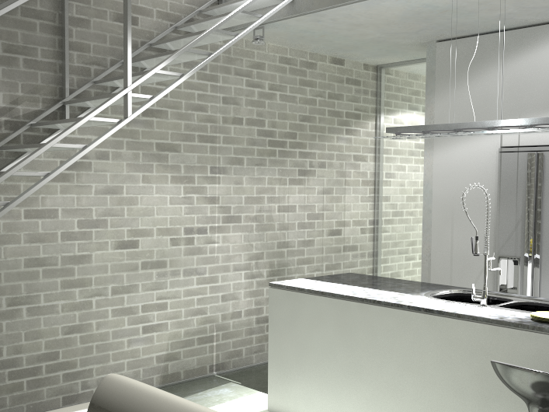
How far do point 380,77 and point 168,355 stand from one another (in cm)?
374

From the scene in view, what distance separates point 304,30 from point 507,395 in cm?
352

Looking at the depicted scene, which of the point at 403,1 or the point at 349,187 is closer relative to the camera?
the point at 403,1

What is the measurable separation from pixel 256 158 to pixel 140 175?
4.05 feet

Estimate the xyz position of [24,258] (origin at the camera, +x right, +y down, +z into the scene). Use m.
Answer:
(-1.77, 0.37, 4.93)

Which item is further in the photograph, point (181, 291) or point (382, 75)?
point (382, 75)

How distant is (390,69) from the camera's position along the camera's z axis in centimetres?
737

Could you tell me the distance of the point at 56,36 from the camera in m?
5.05

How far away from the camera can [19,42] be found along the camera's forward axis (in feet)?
16.0

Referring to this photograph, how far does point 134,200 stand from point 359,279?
1.88 metres

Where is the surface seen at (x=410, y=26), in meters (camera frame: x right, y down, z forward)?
(1.11, -1.47, 5.65)

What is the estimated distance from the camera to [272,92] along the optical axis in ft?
21.3

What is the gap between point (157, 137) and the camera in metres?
5.64

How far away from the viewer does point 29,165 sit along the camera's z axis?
494 cm

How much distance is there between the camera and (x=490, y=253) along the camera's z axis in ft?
19.0

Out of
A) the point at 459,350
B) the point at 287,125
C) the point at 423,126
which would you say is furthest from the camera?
the point at 287,125

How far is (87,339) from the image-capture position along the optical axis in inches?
207

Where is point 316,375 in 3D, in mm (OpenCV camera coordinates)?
(287, 1158, 4678)

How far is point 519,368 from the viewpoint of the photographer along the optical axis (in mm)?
2876

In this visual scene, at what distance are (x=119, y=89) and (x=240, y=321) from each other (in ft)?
7.68

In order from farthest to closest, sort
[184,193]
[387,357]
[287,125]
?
[287,125] → [184,193] → [387,357]

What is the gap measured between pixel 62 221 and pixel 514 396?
3.34 m

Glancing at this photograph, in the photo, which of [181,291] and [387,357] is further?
[181,291]
